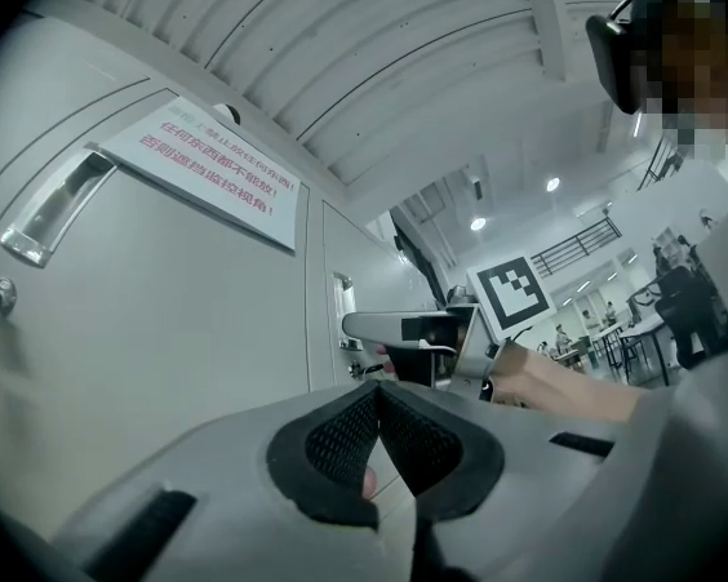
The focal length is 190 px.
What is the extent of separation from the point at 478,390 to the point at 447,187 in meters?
4.725

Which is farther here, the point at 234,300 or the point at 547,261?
the point at 547,261

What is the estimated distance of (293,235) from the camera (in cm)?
22.3

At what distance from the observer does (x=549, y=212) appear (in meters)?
4.078

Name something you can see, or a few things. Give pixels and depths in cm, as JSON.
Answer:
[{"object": "notice", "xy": [216, 174], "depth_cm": 15.5}]

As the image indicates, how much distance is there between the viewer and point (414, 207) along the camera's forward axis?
4209 mm

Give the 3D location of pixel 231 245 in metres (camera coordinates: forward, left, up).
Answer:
(0.152, 0.117, 0.039)

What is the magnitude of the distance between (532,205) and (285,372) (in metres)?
6.581

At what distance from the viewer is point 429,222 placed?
4.615 m

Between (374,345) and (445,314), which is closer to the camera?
(445,314)

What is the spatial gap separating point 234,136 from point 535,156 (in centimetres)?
548.8

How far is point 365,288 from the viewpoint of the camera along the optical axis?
0.318 metres

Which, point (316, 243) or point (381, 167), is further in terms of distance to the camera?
point (381, 167)

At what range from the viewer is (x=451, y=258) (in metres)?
5.605

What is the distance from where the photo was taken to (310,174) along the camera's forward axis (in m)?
1.090

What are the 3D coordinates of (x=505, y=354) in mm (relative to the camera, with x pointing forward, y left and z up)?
(137, -118, -54)

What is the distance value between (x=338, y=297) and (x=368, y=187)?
1.210 metres

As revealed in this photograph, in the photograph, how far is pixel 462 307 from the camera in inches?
5.61
